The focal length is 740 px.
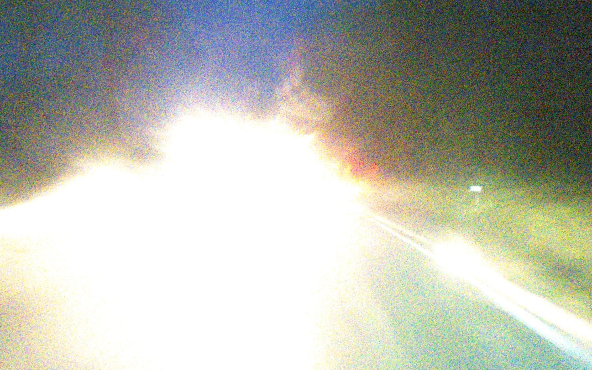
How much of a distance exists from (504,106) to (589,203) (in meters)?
15.7

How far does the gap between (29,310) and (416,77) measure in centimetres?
3300

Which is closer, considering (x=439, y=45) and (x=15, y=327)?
(x=15, y=327)

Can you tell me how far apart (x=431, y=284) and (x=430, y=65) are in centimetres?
3242

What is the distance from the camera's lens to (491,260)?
1183cm

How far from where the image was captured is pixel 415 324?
752 centimetres

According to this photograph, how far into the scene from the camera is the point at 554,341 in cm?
682

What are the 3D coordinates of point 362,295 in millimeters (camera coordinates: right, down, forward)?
(832, 1312, 9167)

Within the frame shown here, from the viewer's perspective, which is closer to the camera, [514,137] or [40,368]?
[40,368]

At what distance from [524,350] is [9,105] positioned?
65.8ft

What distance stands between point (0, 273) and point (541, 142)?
54.7 feet

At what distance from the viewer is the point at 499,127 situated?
30.1 m

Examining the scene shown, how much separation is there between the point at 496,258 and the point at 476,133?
75.6 ft

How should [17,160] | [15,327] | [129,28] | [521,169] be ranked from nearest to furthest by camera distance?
[15,327]
[521,169]
[17,160]
[129,28]

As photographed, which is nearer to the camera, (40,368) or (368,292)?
(40,368)

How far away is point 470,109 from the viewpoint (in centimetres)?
3625

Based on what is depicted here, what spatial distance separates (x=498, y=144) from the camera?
98.1ft

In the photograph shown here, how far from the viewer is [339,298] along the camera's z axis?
9.02m

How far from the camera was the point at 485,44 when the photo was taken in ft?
121

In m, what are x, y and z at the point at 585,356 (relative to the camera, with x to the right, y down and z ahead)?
(2.54, 1.44, 6.32)

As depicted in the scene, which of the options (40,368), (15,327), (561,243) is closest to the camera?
(40,368)

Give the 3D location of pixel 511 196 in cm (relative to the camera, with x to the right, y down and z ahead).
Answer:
(638, 34, 2135)

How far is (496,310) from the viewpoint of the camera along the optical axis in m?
8.49
